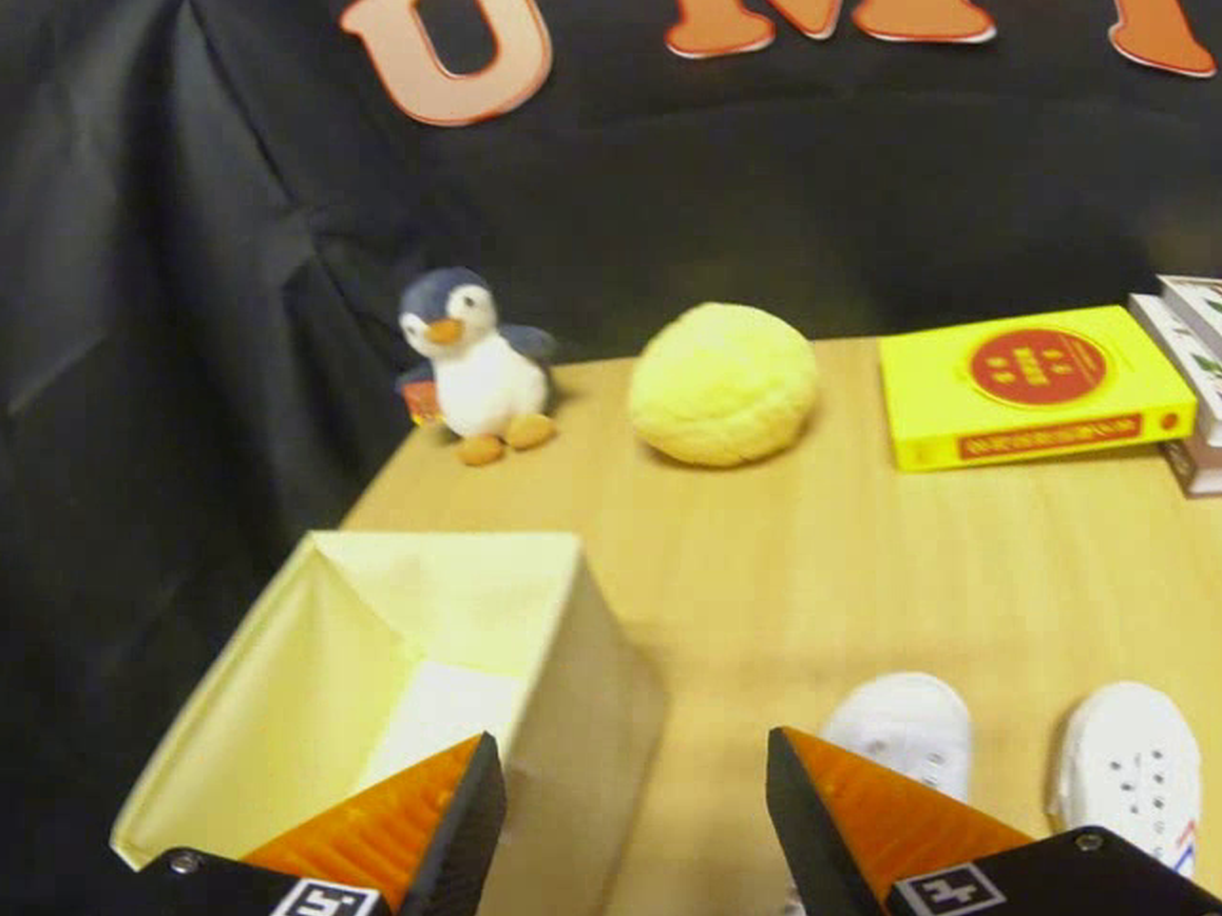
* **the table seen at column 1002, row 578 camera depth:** 35.6 cm
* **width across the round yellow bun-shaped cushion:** 15.6 cm
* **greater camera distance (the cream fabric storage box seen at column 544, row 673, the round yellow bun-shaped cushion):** the round yellow bun-shaped cushion
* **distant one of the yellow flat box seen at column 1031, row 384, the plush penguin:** the plush penguin
